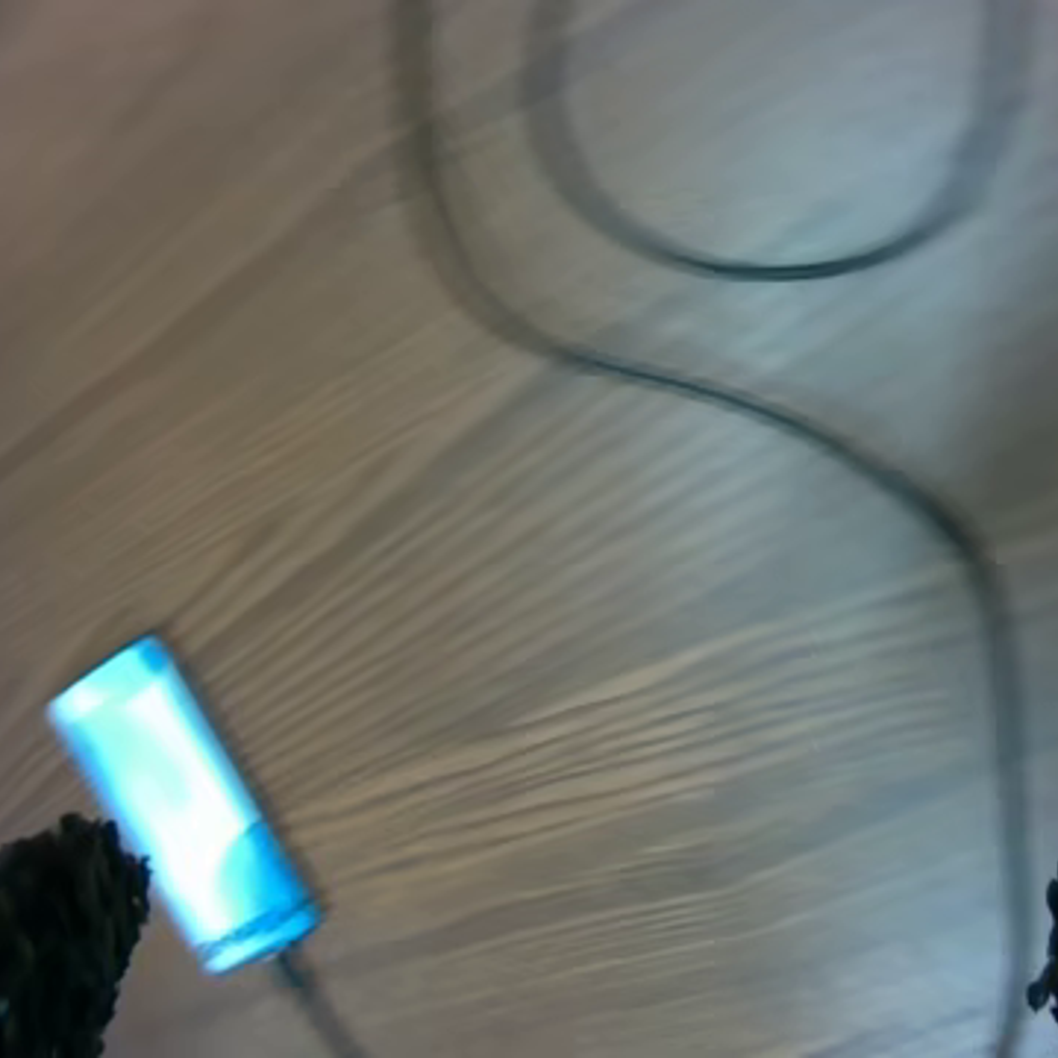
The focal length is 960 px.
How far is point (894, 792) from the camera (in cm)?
34.1
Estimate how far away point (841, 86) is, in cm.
30.1
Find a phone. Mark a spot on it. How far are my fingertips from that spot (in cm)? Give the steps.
Where the fingertips would meet: at (610, 875), depth ≈ 9.5 cm
Phone: at (127, 715), depth ≈ 44.5 cm
Forward = object depth - fingertip depth = 44.5 - 9.5 = 35.0 cm
Right of the fingertips ≈ -22.7 cm
Down from the fingertips ≈ 5.5 cm
Distance = √(forward² + right² + down²) = √(35.0² + (-22.7)² + 5.5²) = 42.1 cm
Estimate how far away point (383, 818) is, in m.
0.419
